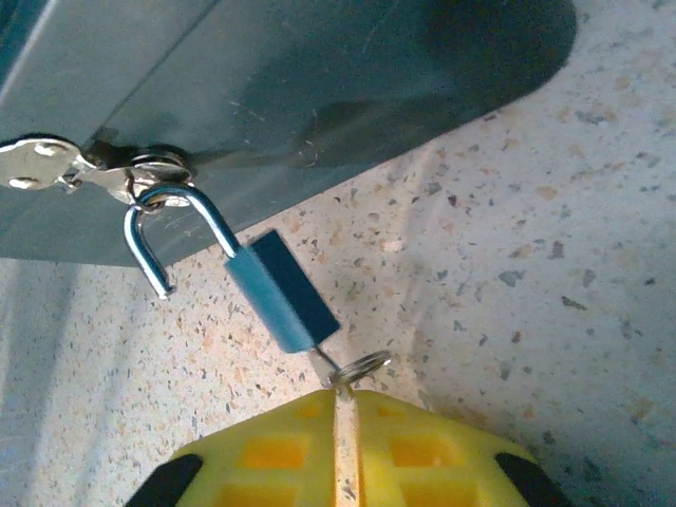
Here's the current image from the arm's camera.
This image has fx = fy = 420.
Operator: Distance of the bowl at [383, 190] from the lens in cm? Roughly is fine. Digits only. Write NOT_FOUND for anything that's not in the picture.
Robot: NOT_FOUND
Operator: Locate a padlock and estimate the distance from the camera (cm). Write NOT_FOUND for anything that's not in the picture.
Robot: [280, 289], 8 cm
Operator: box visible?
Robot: yes
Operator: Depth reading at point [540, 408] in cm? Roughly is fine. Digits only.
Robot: 8
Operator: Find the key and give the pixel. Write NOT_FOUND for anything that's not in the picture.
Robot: [324, 367]
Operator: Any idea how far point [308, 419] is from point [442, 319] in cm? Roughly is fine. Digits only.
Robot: 4
